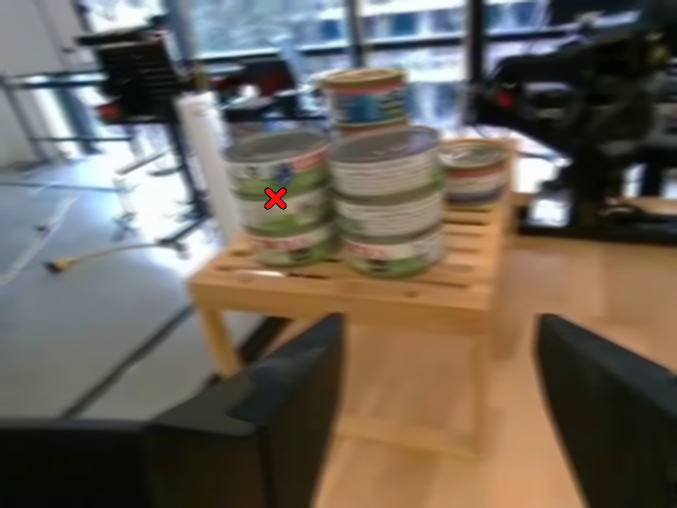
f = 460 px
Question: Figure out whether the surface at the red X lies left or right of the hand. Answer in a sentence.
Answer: With the gripper as reference, the surface at the red X sits to the left.

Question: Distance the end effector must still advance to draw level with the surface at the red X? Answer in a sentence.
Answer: The surface at the red X lies ahead of the gripper tips, along the gripper axis, by 0.252 meters.

